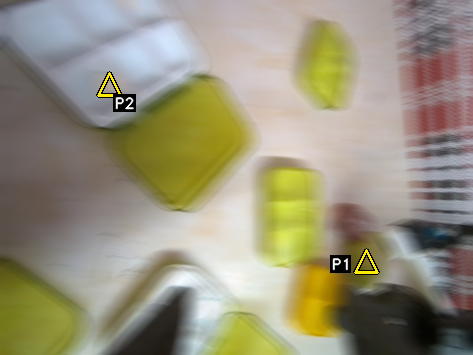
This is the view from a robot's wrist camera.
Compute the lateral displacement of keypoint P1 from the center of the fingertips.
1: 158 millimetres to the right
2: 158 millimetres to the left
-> 1
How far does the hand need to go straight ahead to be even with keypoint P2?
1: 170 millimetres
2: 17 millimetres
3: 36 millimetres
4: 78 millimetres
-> 4
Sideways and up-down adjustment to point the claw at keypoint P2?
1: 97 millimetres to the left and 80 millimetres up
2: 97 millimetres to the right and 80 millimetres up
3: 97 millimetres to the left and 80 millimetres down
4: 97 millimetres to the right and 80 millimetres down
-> 1
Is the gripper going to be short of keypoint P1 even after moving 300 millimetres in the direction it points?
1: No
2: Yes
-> 1
